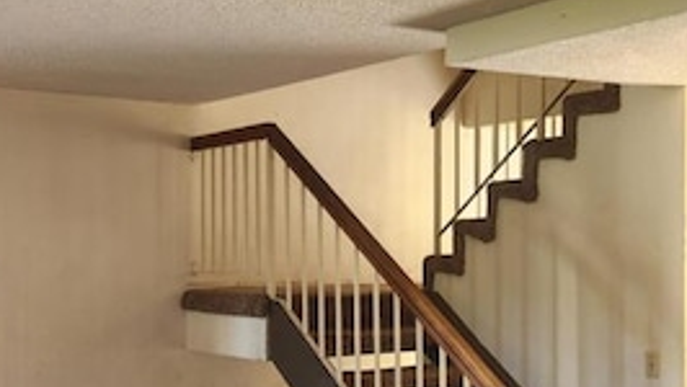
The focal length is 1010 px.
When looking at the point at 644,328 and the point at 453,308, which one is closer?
the point at 644,328

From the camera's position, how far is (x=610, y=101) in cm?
403

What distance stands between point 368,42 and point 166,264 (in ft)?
6.60

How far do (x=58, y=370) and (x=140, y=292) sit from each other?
548mm

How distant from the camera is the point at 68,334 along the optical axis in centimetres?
474

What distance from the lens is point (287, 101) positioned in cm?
550

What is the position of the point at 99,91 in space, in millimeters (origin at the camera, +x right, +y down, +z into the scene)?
(-1130, -467, 4709)

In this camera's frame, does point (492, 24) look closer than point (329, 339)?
Yes

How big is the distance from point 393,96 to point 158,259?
1.72 metres

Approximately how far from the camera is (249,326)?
4.46 meters

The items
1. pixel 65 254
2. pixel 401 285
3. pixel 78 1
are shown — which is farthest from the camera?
pixel 65 254

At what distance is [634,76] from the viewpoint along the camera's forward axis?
345 cm

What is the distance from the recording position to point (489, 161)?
5.72 m

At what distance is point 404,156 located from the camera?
5.89 m

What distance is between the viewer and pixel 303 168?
13.8 feet

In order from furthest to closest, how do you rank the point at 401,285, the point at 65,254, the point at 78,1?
the point at 65,254 > the point at 401,285 > the point at 78,1

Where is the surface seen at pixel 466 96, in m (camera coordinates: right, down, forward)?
(0.70, -0.55, 5.83)

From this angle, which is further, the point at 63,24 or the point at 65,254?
the point at 65,254

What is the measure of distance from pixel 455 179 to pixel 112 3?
2941mm

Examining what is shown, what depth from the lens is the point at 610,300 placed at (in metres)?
4.01

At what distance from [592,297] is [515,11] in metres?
1.52

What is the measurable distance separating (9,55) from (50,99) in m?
0.98

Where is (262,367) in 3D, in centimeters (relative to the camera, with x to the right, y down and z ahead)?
(-44, 94, 538)
